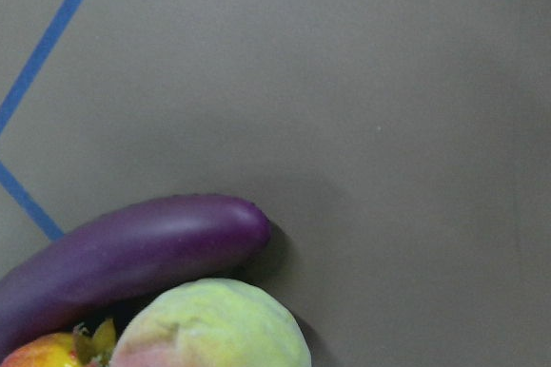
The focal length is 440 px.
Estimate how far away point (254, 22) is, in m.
0.20
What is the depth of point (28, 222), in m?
0.25
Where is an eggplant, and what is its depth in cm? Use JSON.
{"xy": [154, 244], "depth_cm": 18.8}
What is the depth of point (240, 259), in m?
0.19
